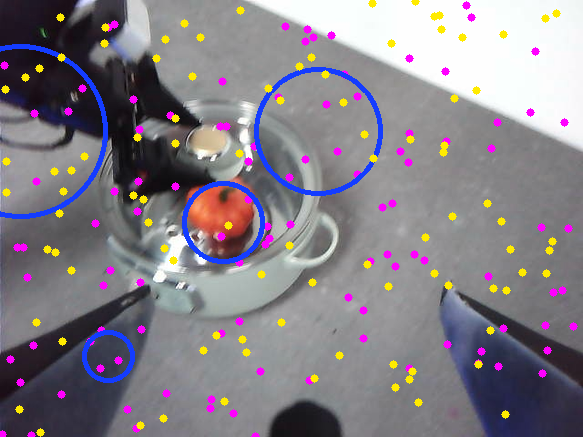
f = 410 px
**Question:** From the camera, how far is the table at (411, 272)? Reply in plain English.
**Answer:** Somewhere near 56.0 cm.

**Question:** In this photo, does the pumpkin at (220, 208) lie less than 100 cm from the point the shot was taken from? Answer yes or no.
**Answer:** yes

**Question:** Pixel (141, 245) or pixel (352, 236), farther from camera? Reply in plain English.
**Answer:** Pixel (352, 236), I'd say.

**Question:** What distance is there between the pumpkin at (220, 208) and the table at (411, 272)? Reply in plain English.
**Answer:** About 27.3 cm apart.

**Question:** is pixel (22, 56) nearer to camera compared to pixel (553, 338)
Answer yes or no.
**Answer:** yes

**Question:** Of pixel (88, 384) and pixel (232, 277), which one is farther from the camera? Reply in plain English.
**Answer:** Pixel (232, 277) lies farther out.

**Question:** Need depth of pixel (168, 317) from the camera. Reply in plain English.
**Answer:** 50.1 cm from the camera.

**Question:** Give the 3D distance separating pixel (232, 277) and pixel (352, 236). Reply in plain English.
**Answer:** About 23.3 cm.

